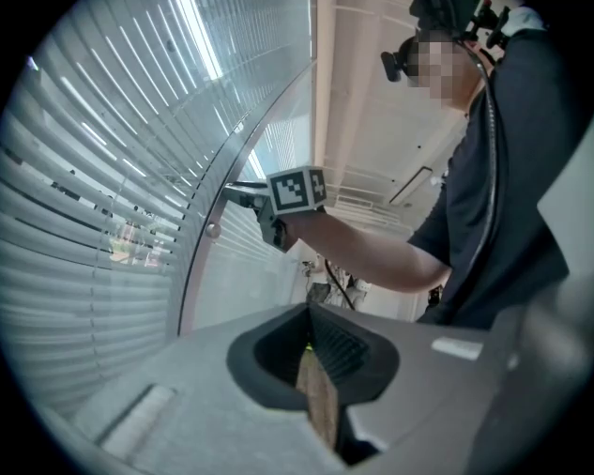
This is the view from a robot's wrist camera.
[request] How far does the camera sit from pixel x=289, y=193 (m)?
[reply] 0.197 m
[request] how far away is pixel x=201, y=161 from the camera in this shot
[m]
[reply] 0.240 m
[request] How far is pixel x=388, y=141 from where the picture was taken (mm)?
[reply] 2156 mm
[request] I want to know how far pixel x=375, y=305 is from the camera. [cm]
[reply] 294.2 cm
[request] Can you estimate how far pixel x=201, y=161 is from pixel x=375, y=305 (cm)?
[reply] 384.9 cm
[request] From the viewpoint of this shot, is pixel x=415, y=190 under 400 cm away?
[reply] Yep
